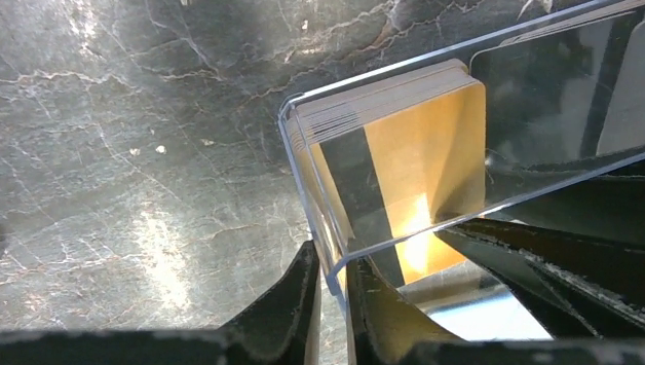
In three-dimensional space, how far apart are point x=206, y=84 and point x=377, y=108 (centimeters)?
4.8 cm.
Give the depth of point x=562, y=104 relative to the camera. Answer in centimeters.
15.6 cm.
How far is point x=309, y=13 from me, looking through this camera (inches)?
4.7 in.
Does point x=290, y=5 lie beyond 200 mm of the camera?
Nope.
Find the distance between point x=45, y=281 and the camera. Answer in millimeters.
157 mm.
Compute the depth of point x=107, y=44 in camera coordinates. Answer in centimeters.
11.1 cm.
